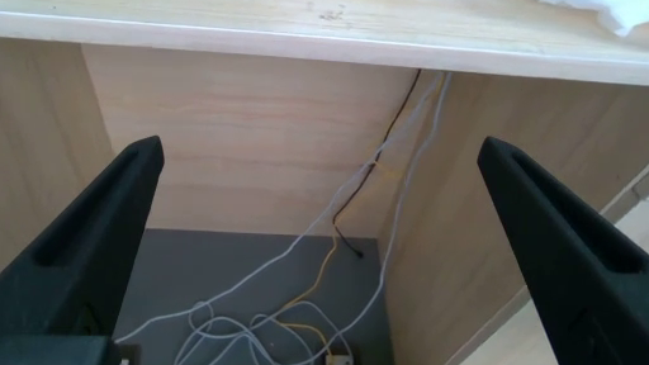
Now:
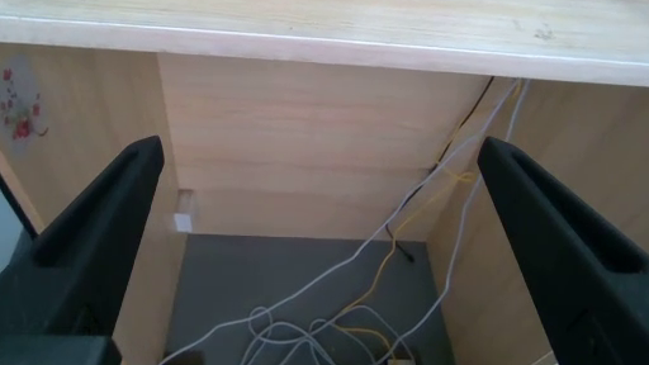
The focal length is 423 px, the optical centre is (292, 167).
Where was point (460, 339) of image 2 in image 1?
[398, 335]
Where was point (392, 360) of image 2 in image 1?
[329, 356]
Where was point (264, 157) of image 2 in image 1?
[201, 151]
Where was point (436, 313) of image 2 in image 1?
[375, 309]
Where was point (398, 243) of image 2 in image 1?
[346, 240]
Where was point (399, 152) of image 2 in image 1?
[336, 147]
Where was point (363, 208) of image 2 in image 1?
[307, 204]
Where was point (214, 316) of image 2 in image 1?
[155, 309]
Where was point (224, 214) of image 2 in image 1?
[170, 209]
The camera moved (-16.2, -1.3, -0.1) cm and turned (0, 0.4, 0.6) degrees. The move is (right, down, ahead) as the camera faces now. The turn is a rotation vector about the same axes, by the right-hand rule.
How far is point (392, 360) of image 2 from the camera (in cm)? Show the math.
Match in image 1: (329, 356)
Lens distortion: small
With the camera's turn undone = (329, 356) rotated by (0, -0.4, -0.6) degrees = (328, 356)
Parallax in x = 328 - 392 = -64 px
Pixels from centre = 328 - 292 = 36 px
Depth = (focal length · move right - pixels from centre · move ahead) / parallax = (423 · (-16.2) - 36 · (-0.1)) / (-64) = (-6852.6 - (-3.6)) / (-64) = -6849 / (-64) = 107.0 cm
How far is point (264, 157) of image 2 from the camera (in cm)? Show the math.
Match in image 1: (201, 151)
Lens distortion: small
With the camera's turn undone = (201, 151) rotated by (0, -0.4, -0.6) degrees = (198, 152)
Parallax in x = 198 - 264 = -66 px
Pixels from centre = 198 - 292 = -94 px
Depth = (focal length · move right - pixels from centre · move ahead) / parallax = (423 · (-16.2) - (-94) · (-0.1)) / (-66) = (-6852.6 - 9.4) / (-66) = -6862 / (-66) = 104.0 cm
